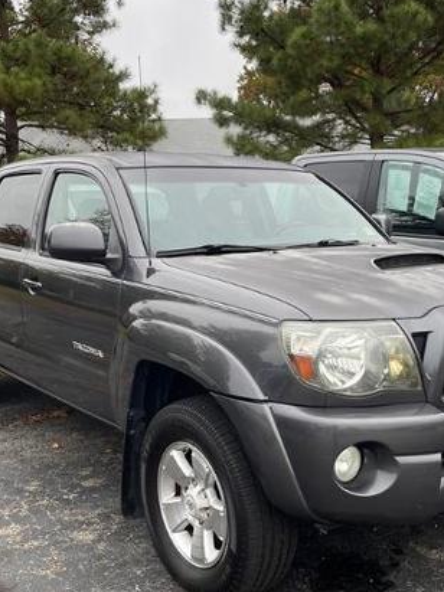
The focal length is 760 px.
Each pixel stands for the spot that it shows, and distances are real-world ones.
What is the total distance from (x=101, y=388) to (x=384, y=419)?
157 centimetres

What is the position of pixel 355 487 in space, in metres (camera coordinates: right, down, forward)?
(0.45, 0.64, 2.52)

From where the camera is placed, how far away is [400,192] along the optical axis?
5.88m

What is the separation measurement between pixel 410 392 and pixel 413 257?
0.99 m

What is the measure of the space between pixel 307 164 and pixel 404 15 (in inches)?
349

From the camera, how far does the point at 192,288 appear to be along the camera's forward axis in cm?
308

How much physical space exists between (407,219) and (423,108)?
11.0 m

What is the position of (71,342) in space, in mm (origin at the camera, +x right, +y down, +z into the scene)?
(-760, 236, 3898)

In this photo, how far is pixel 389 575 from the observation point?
10.3ft

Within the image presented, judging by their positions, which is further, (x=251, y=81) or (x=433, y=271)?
(x=251, y=81)

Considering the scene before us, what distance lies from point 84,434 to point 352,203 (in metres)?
2.36

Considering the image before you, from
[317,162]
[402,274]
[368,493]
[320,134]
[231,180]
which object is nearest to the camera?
[368,493]

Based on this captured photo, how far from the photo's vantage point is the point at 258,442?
260 cm

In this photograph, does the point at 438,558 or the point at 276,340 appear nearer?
the point at 276,340

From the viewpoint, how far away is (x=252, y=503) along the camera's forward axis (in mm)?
2675

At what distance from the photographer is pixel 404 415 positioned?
8.37 ft

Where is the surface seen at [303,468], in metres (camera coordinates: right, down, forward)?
(0.27, 0.57, 2.50)

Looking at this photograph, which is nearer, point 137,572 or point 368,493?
point 368,493

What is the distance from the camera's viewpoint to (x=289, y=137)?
1713 centimetres

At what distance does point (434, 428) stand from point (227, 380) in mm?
734

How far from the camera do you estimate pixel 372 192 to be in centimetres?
607

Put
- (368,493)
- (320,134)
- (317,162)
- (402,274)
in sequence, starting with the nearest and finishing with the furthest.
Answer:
(368,493) → (402,274) → (317,162) → (320,134)

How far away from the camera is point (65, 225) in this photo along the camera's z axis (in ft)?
11.3
